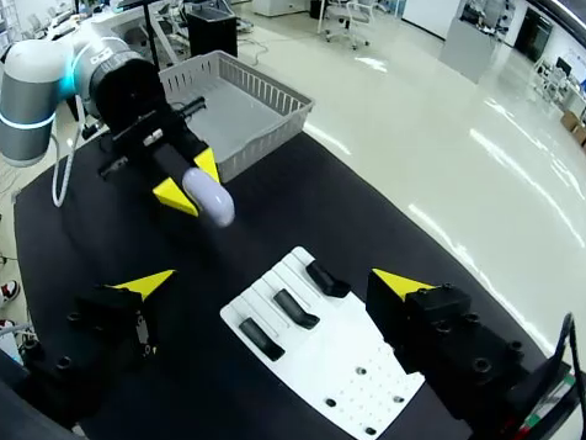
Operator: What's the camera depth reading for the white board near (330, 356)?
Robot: 11.2 inches
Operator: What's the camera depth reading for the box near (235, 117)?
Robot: 22.1 inches
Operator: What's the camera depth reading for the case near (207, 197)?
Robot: 7.7 inches
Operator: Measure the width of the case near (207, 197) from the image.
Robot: 1.0 inches
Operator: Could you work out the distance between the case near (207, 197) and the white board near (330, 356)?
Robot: 10.4 inches
